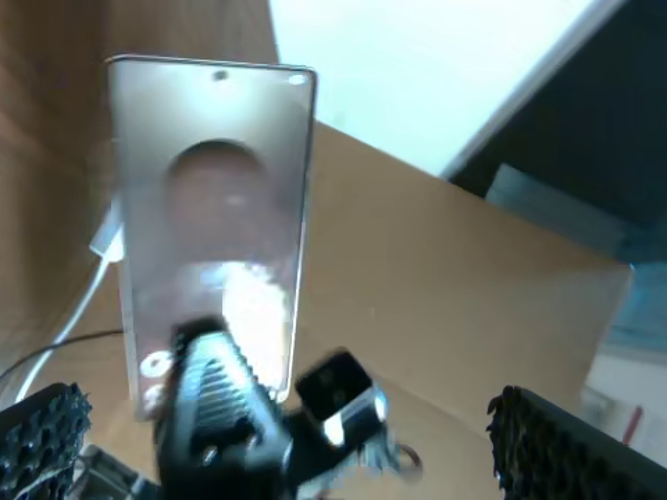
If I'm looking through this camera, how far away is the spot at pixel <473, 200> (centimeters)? about 91.8cm
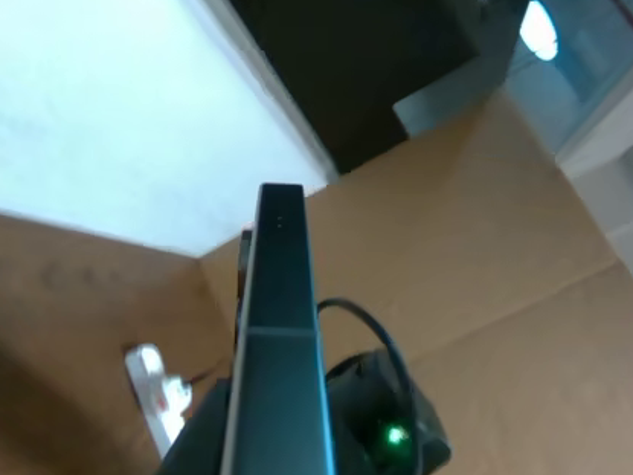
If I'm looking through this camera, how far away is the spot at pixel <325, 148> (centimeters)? about 102.2cm
